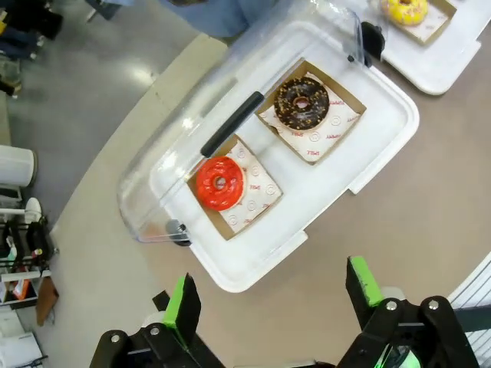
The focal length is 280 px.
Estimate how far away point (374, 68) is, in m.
0.429
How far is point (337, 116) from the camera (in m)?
0.441
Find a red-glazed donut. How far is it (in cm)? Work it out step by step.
Position in the image: (220, 176)
Edges: (220, 156), (220, 210)
Apparent span = 210 − 156 = 54 px
Physical span ≈ 8.8 cm
Distance from the camera = focal length × physical span / apparent span = 280 × 8.8 / 54 = 45.6 cm
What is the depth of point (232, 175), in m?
0.444
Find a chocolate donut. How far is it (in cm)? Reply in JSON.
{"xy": [301, 99], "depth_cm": 43.6}
